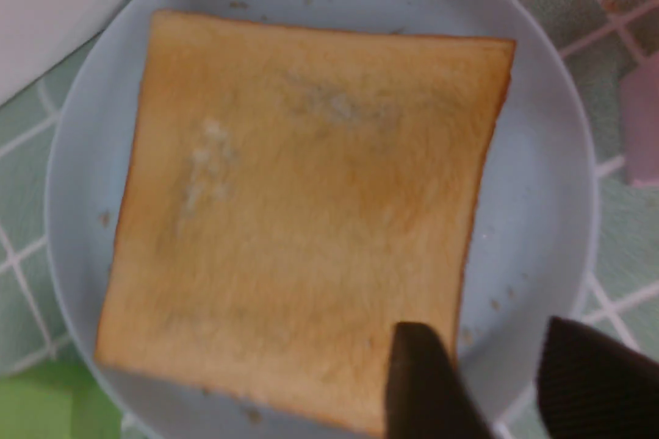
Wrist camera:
[request] From where this photo was taken, how far away is the toast? Answer in a sentence.
[reply] The z-distance from the camera to the toast is 6.6 inches.
[request] the toast, width
Answer in a sentence.
[reply] Measured across, the toast comes to 4.3 inches.
